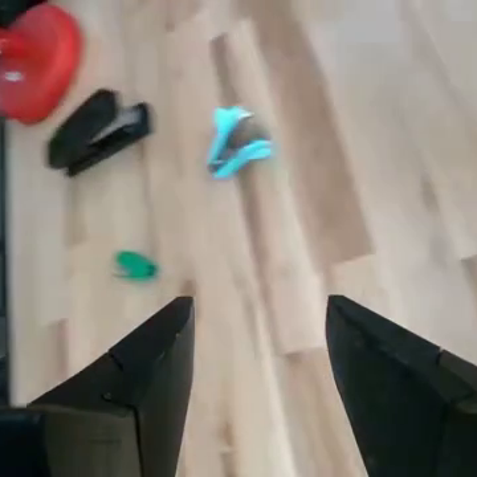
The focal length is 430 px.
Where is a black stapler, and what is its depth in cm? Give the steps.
Location: (104, 127)
Endpoints: (81, 104), (109, 155)
Apparent span = √((109 - 81)² + (155 - 104)²) = 58 px
True span ≈ 5.8 cm
Depth = focal length · true span / apparent span = 430 · 5.8 / 58 = 43.0 cm
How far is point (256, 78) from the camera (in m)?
0.36
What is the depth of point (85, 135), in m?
0.41
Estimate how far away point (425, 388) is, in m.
0.06
